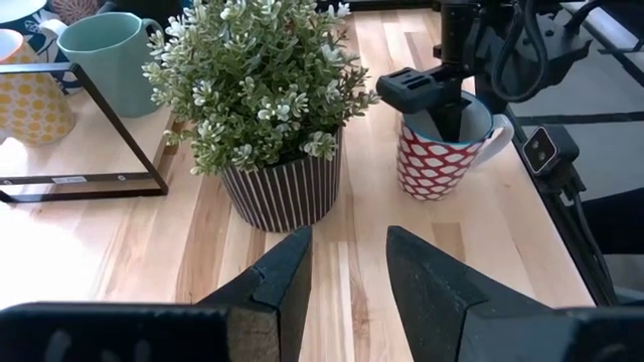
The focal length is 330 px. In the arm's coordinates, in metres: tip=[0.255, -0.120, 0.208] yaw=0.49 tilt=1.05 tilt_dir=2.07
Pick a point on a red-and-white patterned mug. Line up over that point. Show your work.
Red-and-white patterned mug: at (435, 160)
Going straight down, the gripper lands: below the picture
Offset right in the picture ≈ 0.091 m
Offset up in the picture ≈ 0.161 m
Picture right, in the arm's axes = (cos(yaw), sin(yaw)) = (cos(0.49), sin(0.49)) = (0.882, 0.471)
Picture up, in the arm's axes = (-sin(yaw), cos(yaw)) = (-0.471, 0.882)
Move = offset right × picture right + offset up × picture up = 0.091 × (0.882, 0.471) + 0.161 × (-0.471, 0.882) = (0.004, 0.185) m
Goal = tip + move = (0.255, -0.120) + (0.004, 0.185) = (0.259, 0.065) m
Length of the move = √(0.004² + 0.185²) = 0.185 m
Lined up before the move (within 0.02 m)? 0.185 ≥ 0.02, so no
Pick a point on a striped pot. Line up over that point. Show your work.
Striped pot: at (285, 194)
Going straight down, the gripper lands: below the picture
Offset right in the picture ≈ -0.050 m
Offset up in the picture ≈ 0.130 m
Picture right, in the arm's axes = (cos(yaw), sin(yaw)) = (cos(0.49), sin(0.49)) = (0.882, 0.471)
Picture up, in the arm's axes = (-sin(yaw), cos(yaw)) = (-0.471, 0.882)
Move = offset right × picture right + offset up × picture up = -0.050 × (0.882, 0.471) + 0.130 × (-0.471, 0.882) = (-0.105, 0.091) m
Goal = tip + move = (0.255, -0.120) + (-0.105, 0.091) = (0.150, -0.029) m
Length of the move = √((-0.105)² + 0.091²) = 0.139 m
Lined up before the move (within 0.02 m)? 0.139 ≥ 0.02, so no
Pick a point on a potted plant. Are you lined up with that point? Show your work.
Potted plant: at (256, 75)
Going straight down, the gripper lands: below the picture
Offset right in the picture ≈ -0.055 m
Offset up in the picture ≈ 0.138 m
Picture right, in the arm's axes = (cos(yaw), sin(yaw)) = (cos(0.49), sin(0.49)) = (0.882, 0.471)
Picture up, in the arm's axes = (-sin(yaw), cos(yaw)) = (-0.471, 0.882)
Move = offset right × picture right + offset up × picture up = -0.055 × (0.882, 0.471) + 0.138 × (-0.471, 0.882) = (-0.114, 0.096) m
Goal = tip + move = (0.255, -0.120) + (-0.114, 0.096) = (0.141, -0.024) m
Length of the move = √((-0.114)² + 0.096²) = 0.149 m
Lined up (within 0.02 m)? 0.149 ≥ 0.02, so no
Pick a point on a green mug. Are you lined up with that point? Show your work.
Green mug: at (115, 74)
Going straight down, the gripper lands: below the picture
Offset right in the picture ≈ -0.247 m
Offset up in the picture ≈ 0.271 m
Picture right, in the arm's axes = (cos(yaw), sin(yaw)) = (cos(0.49), sin(0.49)) = (0.882, 0.471)
Picture up, in the arm's axes = (-sin(yaw), cos(yaw)) = (-0.471, 0.882)
Move = offset right × picture right + offset up × picture up = -0.247 × (0.882, 0.471) + 0.271 × (-0.471, 0.882) = (-0.345, 0.123) m
Goal = tip + move = (0.255, -0.120) + (-0.345, 0.123) = (-0.090, 0.003) m
Length of the move = √((-0.345)² + 0.123²) = 0.366 m
Lined up (within 0.02 m)? 0.366 ≥ 0.02, so no
